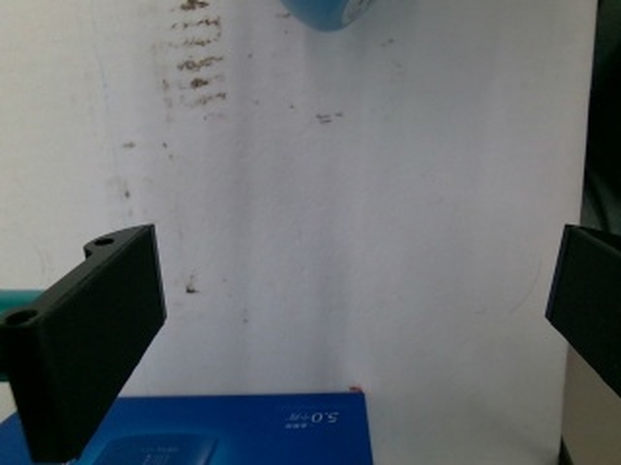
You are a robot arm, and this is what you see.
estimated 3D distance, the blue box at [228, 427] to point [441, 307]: 6.4 inches
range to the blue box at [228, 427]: 10.7 inches
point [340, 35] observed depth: 10.1 inches
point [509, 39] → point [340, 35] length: 4.0 inches
